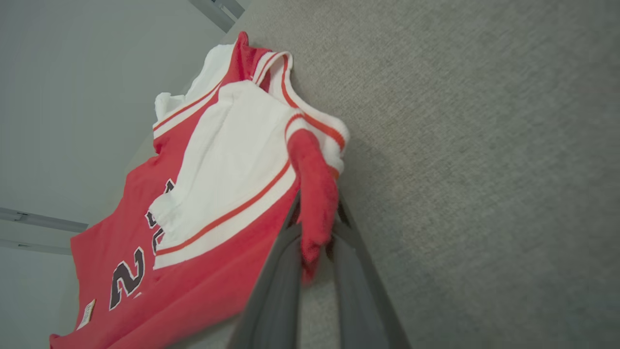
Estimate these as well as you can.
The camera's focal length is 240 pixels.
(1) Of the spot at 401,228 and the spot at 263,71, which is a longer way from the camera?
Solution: the spot at 263,71
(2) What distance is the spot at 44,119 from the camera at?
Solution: 62.9 cm
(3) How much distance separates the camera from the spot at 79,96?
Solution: 61.8 cm
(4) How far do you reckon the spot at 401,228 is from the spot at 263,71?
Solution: 14.1 cm
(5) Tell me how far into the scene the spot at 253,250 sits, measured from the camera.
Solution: 11.7 cm
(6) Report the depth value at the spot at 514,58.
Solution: 9.2 cm
